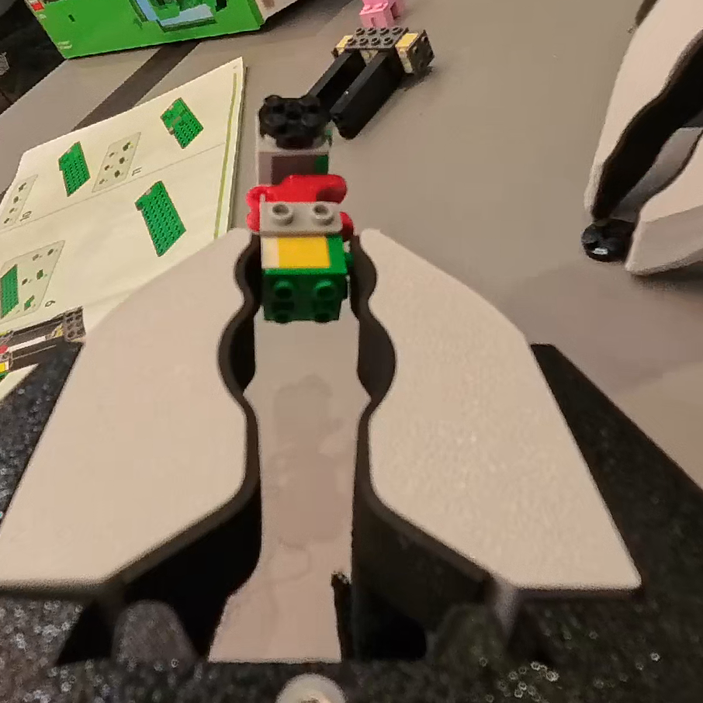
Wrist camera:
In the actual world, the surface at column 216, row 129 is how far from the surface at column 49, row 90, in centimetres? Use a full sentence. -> The vector from the surface at column 216, row 129 to the surface at column 49, row 90 has a length of 27.5 centimetres.
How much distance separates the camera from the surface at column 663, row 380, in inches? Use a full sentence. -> Seen from the camera, the surface at column 663, row 380 lies at a depth of 6.7 inches.
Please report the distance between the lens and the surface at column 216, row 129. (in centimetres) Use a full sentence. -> From the lens, the surface at column 216, row 129 is about 34.2 centimetres away.
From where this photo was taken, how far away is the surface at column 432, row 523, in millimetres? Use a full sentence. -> From the viewpoint of this photo, the surface at column 432, row 523 is 72 millimetres away.
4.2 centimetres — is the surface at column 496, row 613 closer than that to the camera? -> No.
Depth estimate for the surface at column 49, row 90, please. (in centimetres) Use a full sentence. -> The surface at column 49, row 90 sits 51.1 centimetres from the camera.
